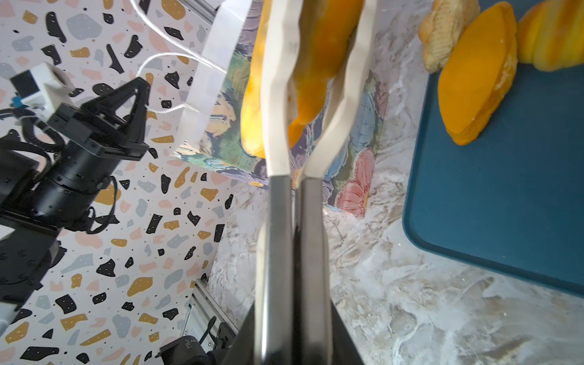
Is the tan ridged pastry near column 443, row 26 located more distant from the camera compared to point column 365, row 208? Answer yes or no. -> no
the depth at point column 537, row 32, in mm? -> 226 millimeters
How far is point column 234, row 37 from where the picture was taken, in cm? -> 31.5 centimeters
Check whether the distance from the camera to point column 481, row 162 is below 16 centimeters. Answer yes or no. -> no
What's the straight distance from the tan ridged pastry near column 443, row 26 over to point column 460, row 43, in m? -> 0.027 meters
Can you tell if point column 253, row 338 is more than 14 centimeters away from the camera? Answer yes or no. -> no
